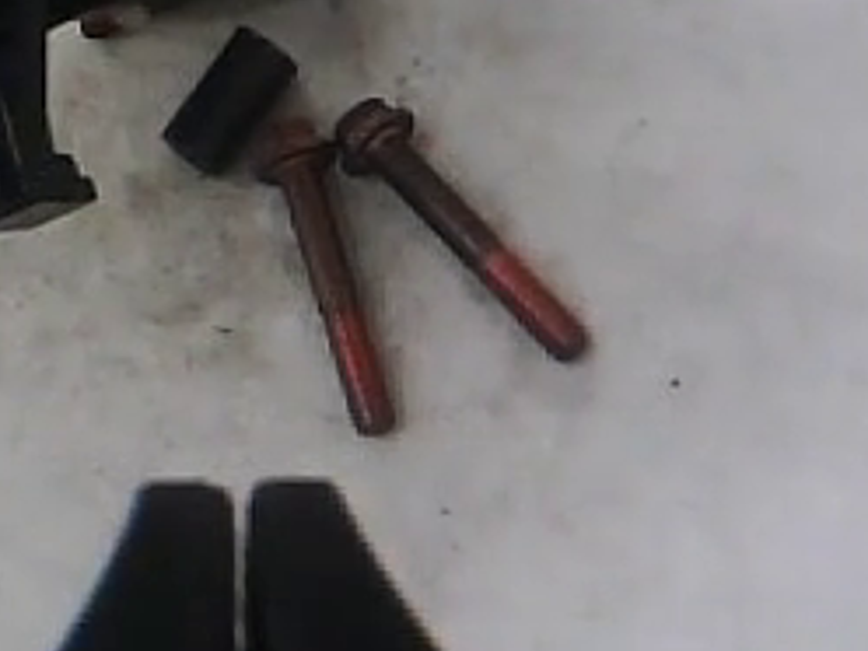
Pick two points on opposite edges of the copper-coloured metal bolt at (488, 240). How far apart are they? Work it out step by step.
Real span ≈ 7.1 cm
Edges: (347, 114), (584, 326)
Span in the image = sqrt((584 - 347)^2 + (326 - 114)^2) = 318 px
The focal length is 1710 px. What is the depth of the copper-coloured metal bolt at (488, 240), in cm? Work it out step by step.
Distance from the camera = focal length * real span / span in the image = 1710 * 7.1 / 318 = 38.2 cm
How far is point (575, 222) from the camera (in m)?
0.379
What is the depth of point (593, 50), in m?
0.392
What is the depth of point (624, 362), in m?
0.363
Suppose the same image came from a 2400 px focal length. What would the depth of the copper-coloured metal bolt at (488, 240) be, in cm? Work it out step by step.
Distance from the camera = focal length * real span / span in the image = 2400 * 7.1 / 318 = 53.6 cm
